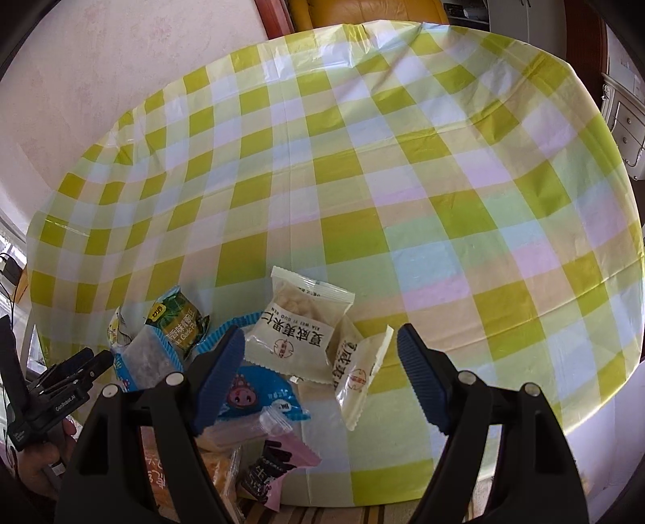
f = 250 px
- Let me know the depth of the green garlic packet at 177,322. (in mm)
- 187 mm
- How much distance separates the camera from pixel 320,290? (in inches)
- 7.1 in
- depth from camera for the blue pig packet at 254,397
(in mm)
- 133 mm
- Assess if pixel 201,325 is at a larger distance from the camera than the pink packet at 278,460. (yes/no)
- Yes
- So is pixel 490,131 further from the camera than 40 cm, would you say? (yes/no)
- No
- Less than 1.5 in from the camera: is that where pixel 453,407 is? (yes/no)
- No
